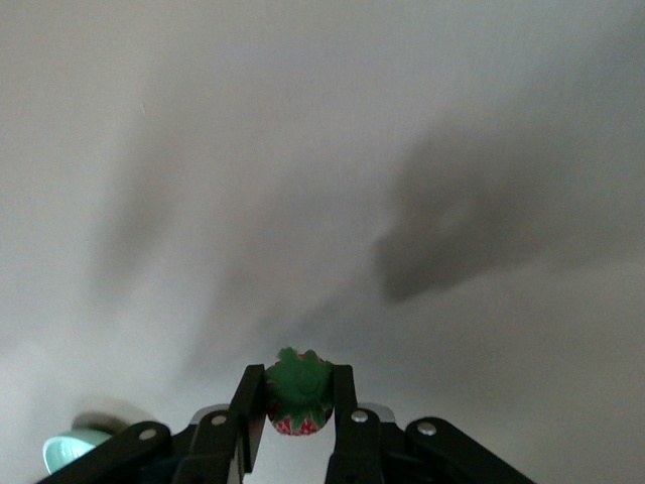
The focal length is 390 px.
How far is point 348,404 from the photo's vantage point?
126 millimetres

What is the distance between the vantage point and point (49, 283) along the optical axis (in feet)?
1.051

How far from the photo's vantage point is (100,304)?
308 millimetres

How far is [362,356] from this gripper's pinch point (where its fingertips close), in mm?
82

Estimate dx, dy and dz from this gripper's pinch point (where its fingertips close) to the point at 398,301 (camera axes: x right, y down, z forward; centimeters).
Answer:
(5.1, -2.8, 4.8)

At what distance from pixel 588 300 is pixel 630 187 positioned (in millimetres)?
54

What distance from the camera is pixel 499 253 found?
0.594ft

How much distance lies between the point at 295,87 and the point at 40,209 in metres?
0.225

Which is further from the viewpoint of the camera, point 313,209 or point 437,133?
point 313,209

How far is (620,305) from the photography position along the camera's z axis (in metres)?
0.172

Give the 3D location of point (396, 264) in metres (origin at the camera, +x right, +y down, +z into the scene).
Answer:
(0.037, 0.011, 0.202)

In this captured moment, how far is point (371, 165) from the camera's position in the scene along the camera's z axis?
0.604ft

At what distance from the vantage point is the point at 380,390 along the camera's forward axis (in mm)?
245

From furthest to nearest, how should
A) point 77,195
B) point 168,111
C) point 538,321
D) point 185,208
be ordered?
point 77,195 > point 185,208 > point 168,111 > point 538,321

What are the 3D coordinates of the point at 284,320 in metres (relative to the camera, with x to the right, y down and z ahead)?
(-0.026, 0.048, 0.247)

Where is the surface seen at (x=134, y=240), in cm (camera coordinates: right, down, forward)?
(-12.9, -0.2, 26.3)

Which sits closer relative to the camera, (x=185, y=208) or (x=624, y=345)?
(x=624, y=345)

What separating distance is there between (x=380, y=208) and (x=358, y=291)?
5.2cm

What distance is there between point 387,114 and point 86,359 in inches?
13.64

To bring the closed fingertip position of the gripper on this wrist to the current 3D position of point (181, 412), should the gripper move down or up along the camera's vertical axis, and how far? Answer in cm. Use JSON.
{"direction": "down", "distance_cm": 8.7}

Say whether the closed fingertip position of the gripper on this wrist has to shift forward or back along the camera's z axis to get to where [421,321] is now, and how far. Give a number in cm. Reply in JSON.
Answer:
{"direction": "forward", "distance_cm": 4.8}

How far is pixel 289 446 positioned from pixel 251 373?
7.38 inches

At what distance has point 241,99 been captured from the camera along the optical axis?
19.2cm

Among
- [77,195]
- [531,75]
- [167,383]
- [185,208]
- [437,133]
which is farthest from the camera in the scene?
[167,383]

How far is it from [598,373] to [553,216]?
8.7 centimetres

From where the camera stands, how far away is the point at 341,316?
23.0cm
